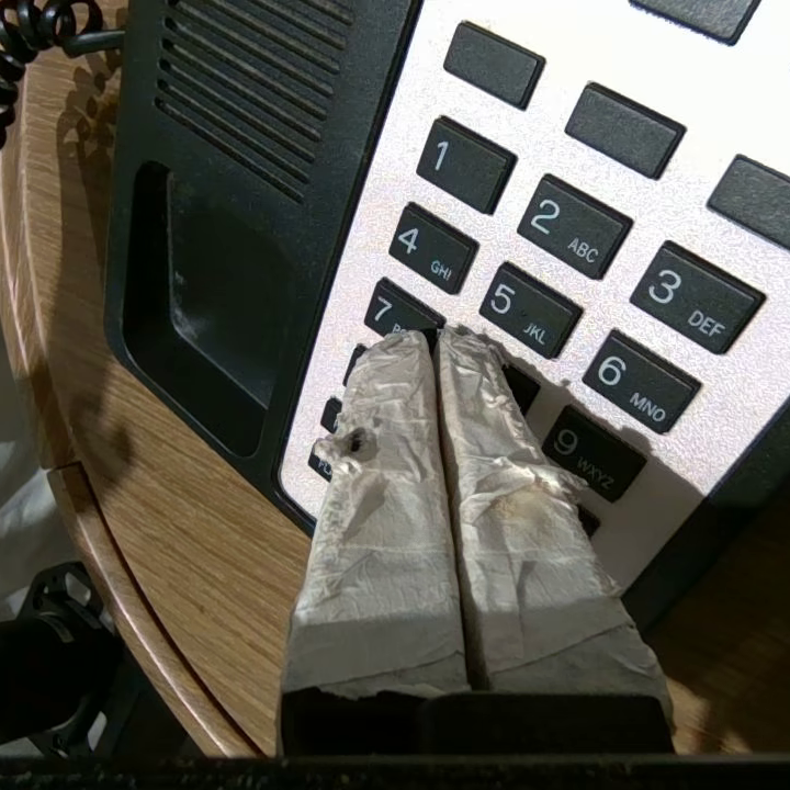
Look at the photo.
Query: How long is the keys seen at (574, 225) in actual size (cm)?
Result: Approx. 1.5 centimetres.
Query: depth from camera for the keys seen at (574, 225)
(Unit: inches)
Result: Approx. 4.1 inches.
